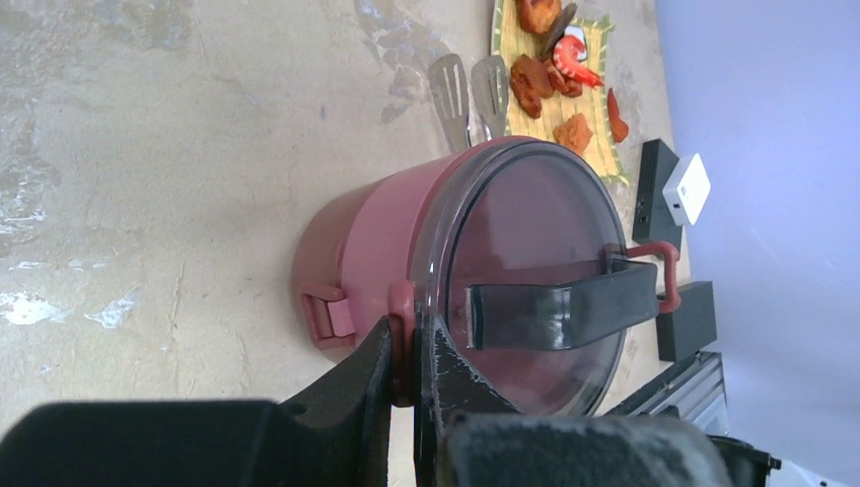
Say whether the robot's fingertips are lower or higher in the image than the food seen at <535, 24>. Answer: lower
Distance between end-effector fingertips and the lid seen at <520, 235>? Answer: 7.4 centimetres
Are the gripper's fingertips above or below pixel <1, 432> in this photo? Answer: above
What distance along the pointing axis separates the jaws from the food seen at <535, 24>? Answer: 41.1 centimetres
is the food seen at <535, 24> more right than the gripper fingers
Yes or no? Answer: yes
